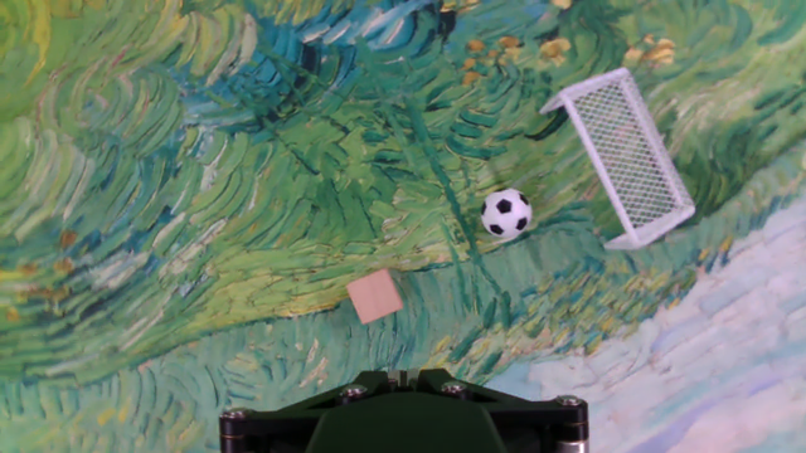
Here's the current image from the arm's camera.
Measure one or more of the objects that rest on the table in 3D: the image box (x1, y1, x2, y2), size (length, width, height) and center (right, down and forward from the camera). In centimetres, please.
1. white toy soccer goal: [540, 68, 695, 249], [11.6, 8.6, 5.9], [15.2, -4.7, 39.5] cm

